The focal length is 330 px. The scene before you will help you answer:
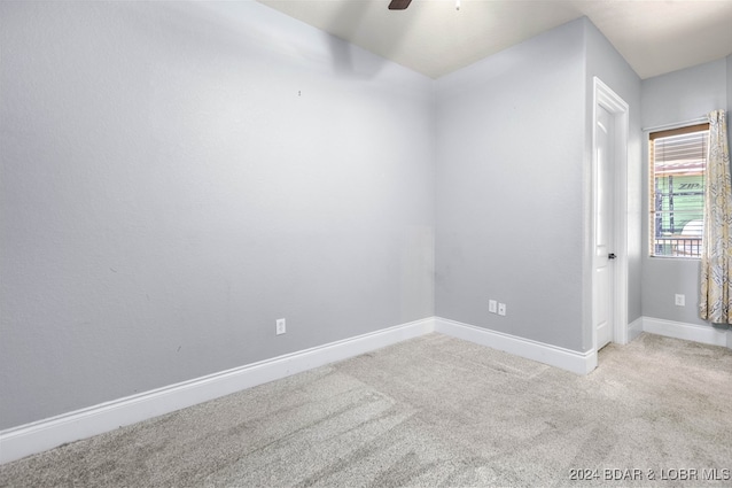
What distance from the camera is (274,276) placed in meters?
2.47

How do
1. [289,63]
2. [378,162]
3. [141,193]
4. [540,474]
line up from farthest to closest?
[378,162], [289,63], [141,193], [540,474]

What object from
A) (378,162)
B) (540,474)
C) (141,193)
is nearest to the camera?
(540,474)

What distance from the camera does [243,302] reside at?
7.62 ft

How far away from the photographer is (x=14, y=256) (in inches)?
63.1

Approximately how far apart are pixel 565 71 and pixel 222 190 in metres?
2.73

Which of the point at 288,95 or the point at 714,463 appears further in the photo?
the point at 288,95

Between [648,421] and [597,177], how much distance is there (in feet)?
6.14

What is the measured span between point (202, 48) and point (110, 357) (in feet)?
6.32

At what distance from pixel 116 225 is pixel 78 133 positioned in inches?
19.7

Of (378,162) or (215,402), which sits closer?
(215,402)

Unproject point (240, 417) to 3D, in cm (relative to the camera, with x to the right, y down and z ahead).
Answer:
(-74, 102, 197)

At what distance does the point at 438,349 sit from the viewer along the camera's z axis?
3068 millimetres

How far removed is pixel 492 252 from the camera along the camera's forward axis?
313 cm

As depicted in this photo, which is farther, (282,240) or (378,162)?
(378,162)

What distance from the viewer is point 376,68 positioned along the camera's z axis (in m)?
3.07

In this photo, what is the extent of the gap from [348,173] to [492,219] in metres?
1.42

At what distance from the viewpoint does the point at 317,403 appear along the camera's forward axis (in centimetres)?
211

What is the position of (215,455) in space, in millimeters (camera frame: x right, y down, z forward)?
(-739, 1034, 1638)

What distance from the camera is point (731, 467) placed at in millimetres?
1516

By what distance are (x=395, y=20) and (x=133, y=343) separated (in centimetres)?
283

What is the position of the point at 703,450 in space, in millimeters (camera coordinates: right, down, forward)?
(1657, 1013, 1640)

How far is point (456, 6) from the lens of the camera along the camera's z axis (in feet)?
7.79
